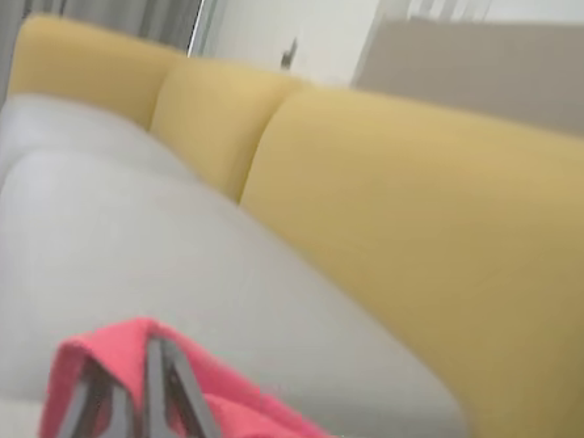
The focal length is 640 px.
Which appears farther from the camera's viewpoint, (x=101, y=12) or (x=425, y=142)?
(x=101, y=12)

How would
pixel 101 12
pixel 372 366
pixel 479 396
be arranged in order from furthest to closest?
pixel 101 12 → pixel 479 396 → pixel 372 366

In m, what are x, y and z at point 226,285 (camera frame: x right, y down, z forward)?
(-0.087, 0.089, 0.870)

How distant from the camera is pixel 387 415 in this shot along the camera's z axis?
743 millimetres

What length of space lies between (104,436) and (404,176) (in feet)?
3.62

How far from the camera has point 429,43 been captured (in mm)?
1744

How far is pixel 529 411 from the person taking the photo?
81.8 centimetres

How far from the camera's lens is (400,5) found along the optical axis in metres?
2.04

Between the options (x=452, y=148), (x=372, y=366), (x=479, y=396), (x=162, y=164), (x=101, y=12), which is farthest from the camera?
(x=101, y=12)

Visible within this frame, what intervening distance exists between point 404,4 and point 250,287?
1.38 metres

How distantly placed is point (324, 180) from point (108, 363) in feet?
4.28

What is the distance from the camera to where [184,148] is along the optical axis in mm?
2251

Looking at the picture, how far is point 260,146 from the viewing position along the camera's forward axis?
1.72 metres

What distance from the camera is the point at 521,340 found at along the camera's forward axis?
853 millimetres

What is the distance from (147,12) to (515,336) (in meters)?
3.24

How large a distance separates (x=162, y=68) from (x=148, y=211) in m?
1.80

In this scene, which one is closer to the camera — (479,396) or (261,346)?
(261,346)

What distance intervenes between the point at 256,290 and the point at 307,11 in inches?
69.00

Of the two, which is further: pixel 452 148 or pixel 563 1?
pixel 563 1

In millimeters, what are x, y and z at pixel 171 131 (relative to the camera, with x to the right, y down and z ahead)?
(-457, -334, 2468)

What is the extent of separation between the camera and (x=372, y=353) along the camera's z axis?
2.751 feet

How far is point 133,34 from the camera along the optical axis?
142.52 inches

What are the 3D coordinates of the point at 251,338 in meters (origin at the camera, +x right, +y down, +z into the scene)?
(-0.045, 0.138, 0.739)
